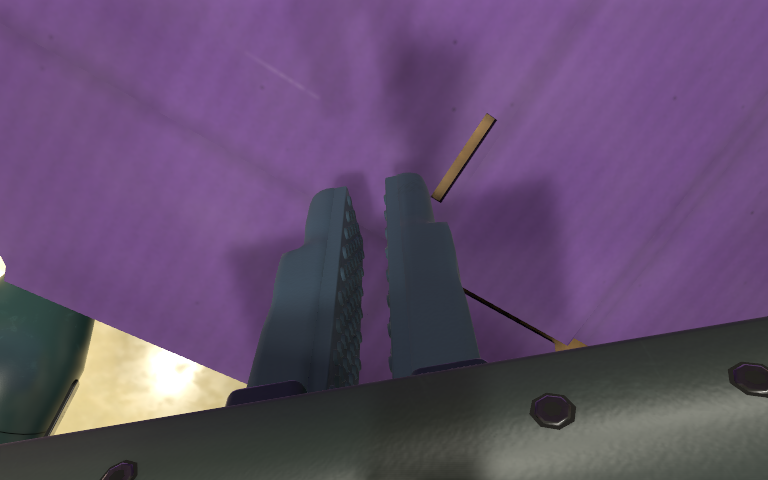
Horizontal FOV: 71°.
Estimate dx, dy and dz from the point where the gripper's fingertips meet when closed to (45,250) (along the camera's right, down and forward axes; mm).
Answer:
(-111, 12, 29)

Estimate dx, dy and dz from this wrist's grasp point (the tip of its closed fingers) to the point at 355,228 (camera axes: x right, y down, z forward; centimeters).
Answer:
(-0.5, 0.5, -0.9)

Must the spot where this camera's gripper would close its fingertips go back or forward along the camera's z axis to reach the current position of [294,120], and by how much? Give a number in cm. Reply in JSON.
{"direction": "forward", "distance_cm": 2.5}

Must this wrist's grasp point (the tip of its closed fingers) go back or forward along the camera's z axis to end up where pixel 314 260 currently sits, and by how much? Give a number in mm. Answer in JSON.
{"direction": "back", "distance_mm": 36}

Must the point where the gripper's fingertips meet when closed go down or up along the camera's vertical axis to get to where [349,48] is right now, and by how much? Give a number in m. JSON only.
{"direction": "up", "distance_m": 0.053}

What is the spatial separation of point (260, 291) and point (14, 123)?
93 mm

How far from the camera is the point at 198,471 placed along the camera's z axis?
0.061 meters

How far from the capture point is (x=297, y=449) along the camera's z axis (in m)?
0.061

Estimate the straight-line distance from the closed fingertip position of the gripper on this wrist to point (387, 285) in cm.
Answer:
5.8

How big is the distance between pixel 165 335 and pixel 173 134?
74 mm

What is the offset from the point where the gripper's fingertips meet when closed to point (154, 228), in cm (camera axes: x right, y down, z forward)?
(-7.6, 0.4, 3.2)

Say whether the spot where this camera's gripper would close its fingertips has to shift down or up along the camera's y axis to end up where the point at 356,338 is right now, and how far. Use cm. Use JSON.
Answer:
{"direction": "down", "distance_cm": 2.9}

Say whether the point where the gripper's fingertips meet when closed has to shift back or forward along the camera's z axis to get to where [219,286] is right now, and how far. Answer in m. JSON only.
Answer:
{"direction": "forward", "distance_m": 0.042}

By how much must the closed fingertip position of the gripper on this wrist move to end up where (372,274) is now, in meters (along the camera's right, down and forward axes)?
(-0.001, 0.021, 0.049)

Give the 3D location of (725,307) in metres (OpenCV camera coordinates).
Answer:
(0.145, 0.029, 0.229)

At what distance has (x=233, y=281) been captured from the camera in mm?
195

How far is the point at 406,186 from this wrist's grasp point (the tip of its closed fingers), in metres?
0.018

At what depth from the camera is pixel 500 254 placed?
0.675 ft

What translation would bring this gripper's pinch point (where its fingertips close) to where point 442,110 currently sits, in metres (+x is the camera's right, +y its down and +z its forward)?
(0.023, -0.036, 0.031)

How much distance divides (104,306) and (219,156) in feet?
0.227
